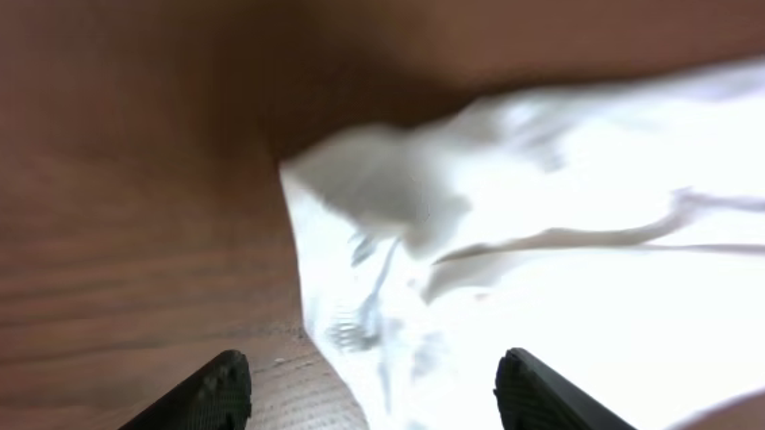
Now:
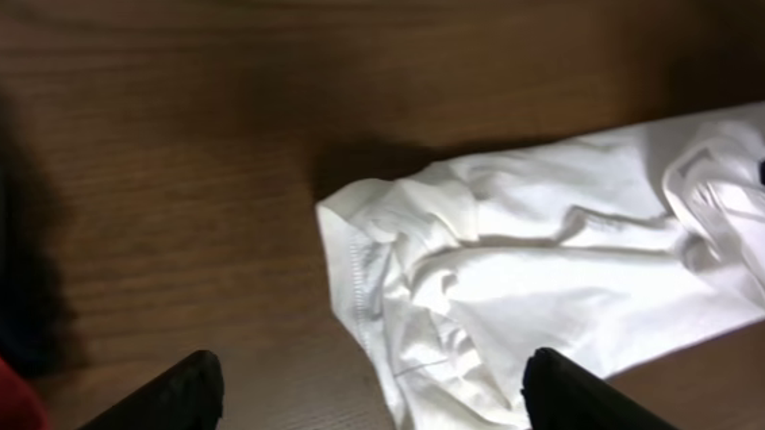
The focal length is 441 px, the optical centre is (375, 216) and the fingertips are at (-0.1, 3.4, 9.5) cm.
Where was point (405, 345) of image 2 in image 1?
[412, 386]
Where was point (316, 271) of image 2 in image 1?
[283, 271]
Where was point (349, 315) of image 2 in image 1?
[328, 340]
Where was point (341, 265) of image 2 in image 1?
[318, 265]
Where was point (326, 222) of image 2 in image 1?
[294, 197]
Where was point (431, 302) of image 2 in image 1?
[452, 324]
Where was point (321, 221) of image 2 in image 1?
[287, 192]
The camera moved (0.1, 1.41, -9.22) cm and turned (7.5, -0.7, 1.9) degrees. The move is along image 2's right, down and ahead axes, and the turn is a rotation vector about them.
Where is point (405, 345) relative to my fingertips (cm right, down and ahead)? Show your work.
Same point in image 1: (412, 386)
Lens distortion: small
With the camera's turn undone = (412, 386) rotated by (-7.5, 0.7, -1.9) degrees = (427, 455)
Parallax in y = 455 - 345 = 110 px
Pixels from centre = 455 - 216 = 239 px
Depth = (focal length * move down - pixels from centre * move ahead) / parallax = (441 * 1.41 - 239 * (-9.22)) / 110 = (621.81 - (-2203.58)) / 110 = 2825.39 / 110 = 25.7 cm
Right of the camera = (x - centre x) * depth / focal length = (405 - 375) * 25.7 / 441 = 1.7 cm
Down from the camera = (y - centre y) * depth / focal length = (345 - 216) * 25.7 / 441 = 7.5 cm
From the fingertips = (right, down, depth) - fingertips = (1.7, 7.5, 25.7) - (-0.1, 3.4, 9.5) = (1.8, 4.1, 16.2) cm
Would the fingertips close on that exact spot? no
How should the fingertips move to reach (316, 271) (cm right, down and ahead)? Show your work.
Same point in image 1: (283, 271)
Lens distortion: small
With the camera's turn undone = (283, 271) rotated by (-7.5, 0.7, -1.9) degrees = (289, 334)
Parallax in y = 334 - 271 = 63 px
Pixels from centre = 334 - 216 = 118 px
Depth = (focal length * move down - pixels from centre * move ahead) / parallax = (441 * 1.41 - 118 * (-9.22)) / 63 = (621.81 - (-1087.96)) / 63 = 1709.77 / 63 = 27.1 cm
Right of the camera = (x - centre x) * depth / focal length = (316 - 375) * 27.1 / 441 = -3.6 cm
Down from the camera = (y - centre y) * depth / focal length = (271 - 216) * 27.1 / 441 = 3.4 cm
From the fingertips = (right, down, depth) - fingertips = (-3.6, 3.4, 27.1) - (-0.1, 3.4, 9.5) = (-3.5, 0.0, 17.6) cm
Would the fingertips close on that exact spot? no
